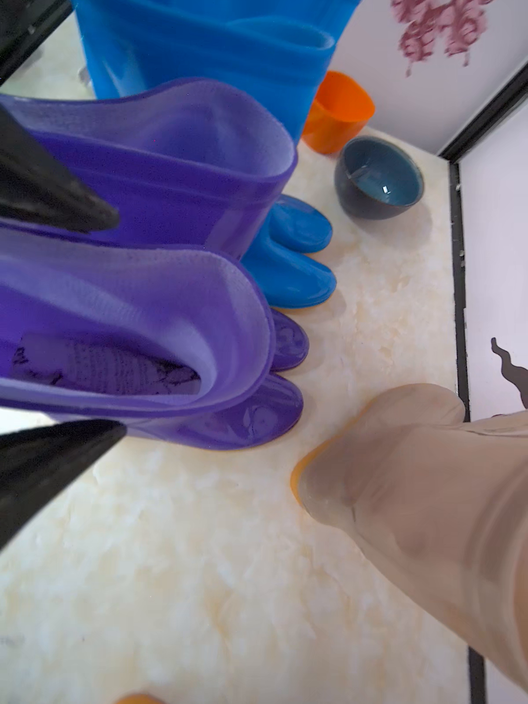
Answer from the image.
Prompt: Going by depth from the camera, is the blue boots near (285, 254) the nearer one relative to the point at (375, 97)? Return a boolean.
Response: True

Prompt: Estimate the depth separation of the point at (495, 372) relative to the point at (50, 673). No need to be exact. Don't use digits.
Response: Seventeen centimetres.

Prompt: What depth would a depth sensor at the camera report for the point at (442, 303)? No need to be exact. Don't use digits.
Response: Forty-eight centimetres.

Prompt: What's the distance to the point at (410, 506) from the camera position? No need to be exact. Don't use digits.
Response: Seventeen centimetres.

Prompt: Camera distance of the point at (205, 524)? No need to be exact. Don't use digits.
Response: Thirty-two centimetres.

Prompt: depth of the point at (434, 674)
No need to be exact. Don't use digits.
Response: Thirty-four centimetres.

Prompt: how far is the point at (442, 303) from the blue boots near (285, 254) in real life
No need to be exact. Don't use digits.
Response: Twenty-nine centimetres.

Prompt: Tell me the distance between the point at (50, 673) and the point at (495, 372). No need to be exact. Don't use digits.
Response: Fifty-seven centimetres.

